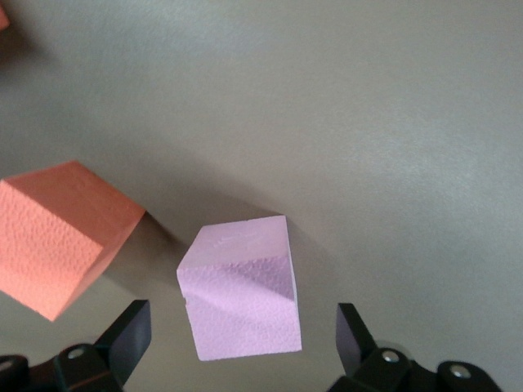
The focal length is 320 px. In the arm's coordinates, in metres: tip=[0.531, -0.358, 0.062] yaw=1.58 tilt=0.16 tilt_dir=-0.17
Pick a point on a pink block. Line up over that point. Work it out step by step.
Pink block: pixel (242, 291)
Spot straight below the gripper: (245, 311)
Gap right in the image ≈ -0.001 m
Gap up in the image ≈ 0.013 m
Image right, in the arm's axes = (cos(yaw), sin(yaw)) = (cos(1.58), sin(1.58)) = (-0.009, 1.000)
Image up, in the arm's axes = (-sin(yaw), cos(yaw)) = (-1.000, -0.009)
Move = gap right × image right + gap up × image up = -0.001 × (-0.009, 1.000) + 0.013 × (-1.000, -0.009) = (-0.013, -0.001) m
Goal = tip + move = (0.531, -0.358) + (-0.013, -0.001) = (0.518, -0.359) m
Length of the move = √((-0.013)² + (-0.001)²) = 0.013 m
Lined up before the move (within 0.02 m)? 0.013 < 0.02, so yes
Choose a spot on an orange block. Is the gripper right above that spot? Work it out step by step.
Orange block: pixel (61, 233)
Spot straight below the gripper: (245, 311)
Gap right in the image ≈ -0.096 m
Gap up in the image ≈ 0.045 m
Image right, in the arm's axes = (cos(yaw), sin(yaw)) = (cos(1.58), sin(1.58)) = (-0.009, 1.000)
Image up, in the arm's axes = (-sin(yaw), cos(yaw)) = (-1.000, -0.009)
Move = gap right × image right + gap up × image up = -0.096 × (-0.009, 1.000) + 0.045 × (-1.000, -0.009) = (-0.044, -0.096) m
Goal = tip + move = (0.531, -0.358) + (-0.044, -0.096) = (0.487, -0.454) m
Length of the move = √((-0.044)² + (-0.096)²) = 0.106 m
Lined up (within 0.02 m)? 0.106 ≥ 0.02, so no
